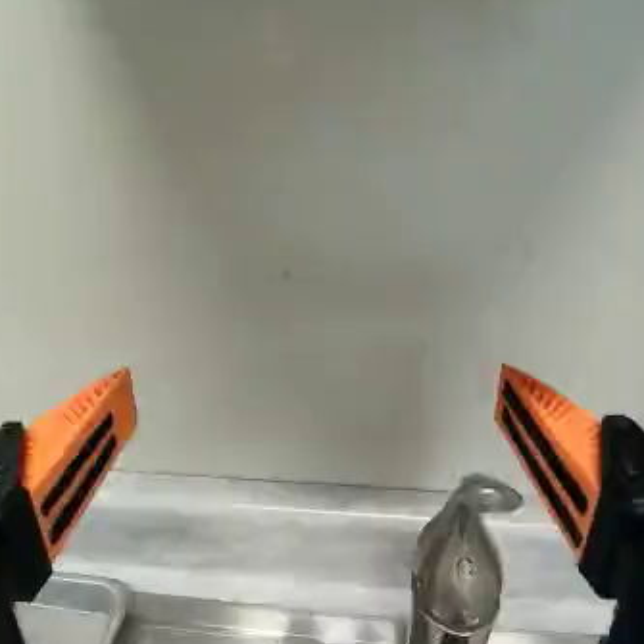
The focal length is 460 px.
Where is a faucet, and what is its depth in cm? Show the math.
Position in the image: (458, 571)
Opposite edges: (414, 592), (498, 604)
Size in pixels = √((498 − 414)² + (604 − 592)²) = 85 px
Actual size ≈ 4.3 cm
Depth = focal length × actual size ÷ size in pixels = 460 × 4.3 ÷ 85 = 23.3 cm
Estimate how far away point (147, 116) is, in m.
0.249
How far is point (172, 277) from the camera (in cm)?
29.8
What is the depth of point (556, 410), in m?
0.145
